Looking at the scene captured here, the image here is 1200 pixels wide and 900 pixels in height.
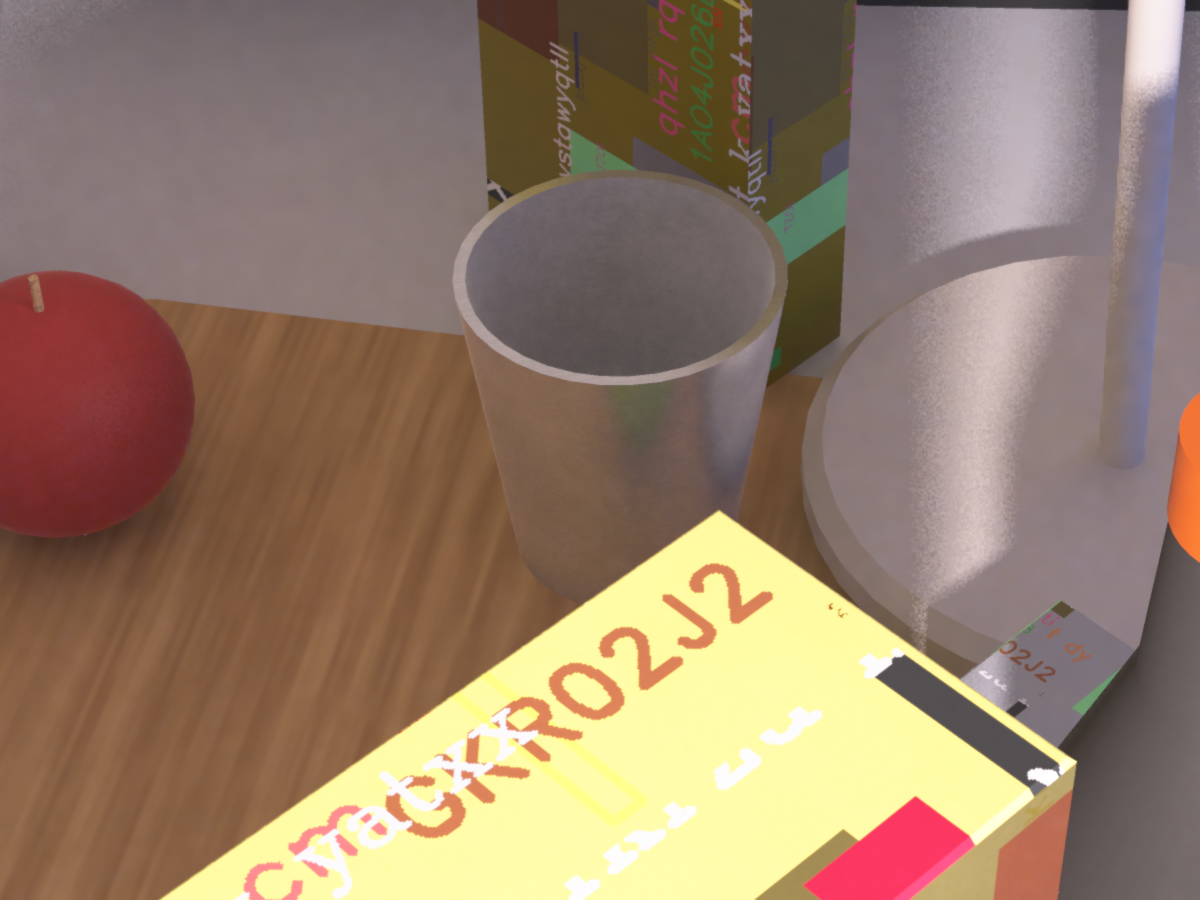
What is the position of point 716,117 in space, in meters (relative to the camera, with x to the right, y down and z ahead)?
(0.029, -0.084, 0.744)

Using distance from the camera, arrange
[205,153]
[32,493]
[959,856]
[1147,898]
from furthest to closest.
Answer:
[205,153] → [32,493] → [1147,898] → [959,856]

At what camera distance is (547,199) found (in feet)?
2.40

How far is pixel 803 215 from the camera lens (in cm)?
77.5

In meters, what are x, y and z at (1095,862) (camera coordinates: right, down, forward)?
(0.084, 0.070, 0.498)

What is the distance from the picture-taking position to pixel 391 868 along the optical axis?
12.13 inches

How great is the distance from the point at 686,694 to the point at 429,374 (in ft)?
1.62

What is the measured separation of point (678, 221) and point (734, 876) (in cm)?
44.3

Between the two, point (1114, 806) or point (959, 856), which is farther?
point (1114, 806)

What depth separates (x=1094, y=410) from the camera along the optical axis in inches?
30.35

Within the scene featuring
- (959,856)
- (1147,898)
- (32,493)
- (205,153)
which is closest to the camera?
(959,856)

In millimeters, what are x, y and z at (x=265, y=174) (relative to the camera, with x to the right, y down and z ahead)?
(-100, -82, 881)

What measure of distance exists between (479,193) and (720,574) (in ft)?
1.78

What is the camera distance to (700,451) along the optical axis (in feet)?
2.31

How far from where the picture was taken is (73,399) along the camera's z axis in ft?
2.38

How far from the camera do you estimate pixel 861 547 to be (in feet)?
2.42

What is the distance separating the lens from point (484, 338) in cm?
69.0

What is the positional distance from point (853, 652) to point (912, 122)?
1.909ft

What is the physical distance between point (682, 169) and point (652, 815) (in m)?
0.47

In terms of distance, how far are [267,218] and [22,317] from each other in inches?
5.65

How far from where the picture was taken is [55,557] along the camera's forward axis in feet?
2.51

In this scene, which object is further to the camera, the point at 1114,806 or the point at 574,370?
the point at 574,370

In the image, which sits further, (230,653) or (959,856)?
(230,653)
